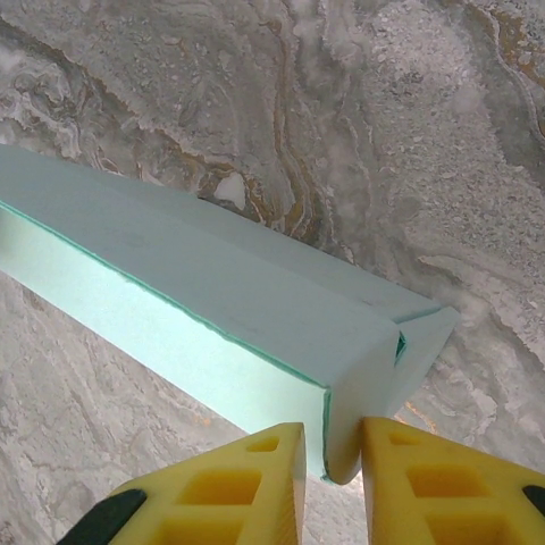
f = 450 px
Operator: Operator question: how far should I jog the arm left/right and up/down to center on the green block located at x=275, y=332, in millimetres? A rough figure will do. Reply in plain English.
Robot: It needs 12 millimetres to the left and 20 millimetres up.
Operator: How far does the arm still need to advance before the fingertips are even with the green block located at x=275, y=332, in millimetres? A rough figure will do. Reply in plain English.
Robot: That'd be 11 millimetres.
